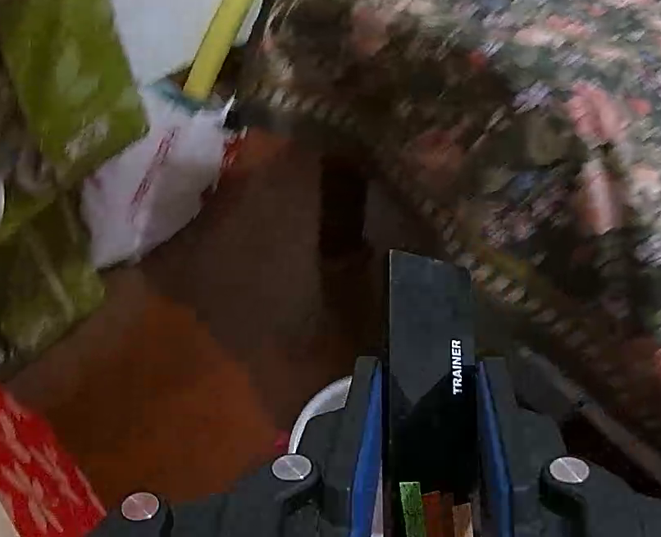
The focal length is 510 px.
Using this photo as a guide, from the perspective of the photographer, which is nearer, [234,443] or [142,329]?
[234,443]

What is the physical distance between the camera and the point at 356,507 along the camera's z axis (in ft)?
0.244

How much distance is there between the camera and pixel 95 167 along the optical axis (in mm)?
515

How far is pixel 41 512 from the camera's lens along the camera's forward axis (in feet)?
1.239

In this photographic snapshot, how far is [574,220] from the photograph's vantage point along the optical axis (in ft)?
1.193

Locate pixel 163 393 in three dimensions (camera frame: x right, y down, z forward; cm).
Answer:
(-25.6, 18.4, 71.3)

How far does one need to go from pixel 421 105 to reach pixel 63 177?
382mm

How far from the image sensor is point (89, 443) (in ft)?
2.170

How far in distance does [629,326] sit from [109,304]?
754mm

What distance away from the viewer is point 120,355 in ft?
2.435

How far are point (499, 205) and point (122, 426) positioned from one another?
60.9 cm

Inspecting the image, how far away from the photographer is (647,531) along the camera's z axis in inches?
2.14

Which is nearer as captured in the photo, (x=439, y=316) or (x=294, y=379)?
(x=439, y=316)

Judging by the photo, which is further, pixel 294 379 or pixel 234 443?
pixel 294 379

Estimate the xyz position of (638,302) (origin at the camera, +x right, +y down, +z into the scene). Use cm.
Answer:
(23.4, 2.9, 33.5)

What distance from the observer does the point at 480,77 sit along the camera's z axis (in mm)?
379

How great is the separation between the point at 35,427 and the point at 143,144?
0.446 m

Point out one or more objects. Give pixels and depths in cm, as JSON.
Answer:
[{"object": "white plastic bag", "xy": [154, 187], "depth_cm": 78.5}, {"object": "floral spread", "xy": [638, 146], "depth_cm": 34.1}, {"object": "flat black box", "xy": [430, 343], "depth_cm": 11.3}]
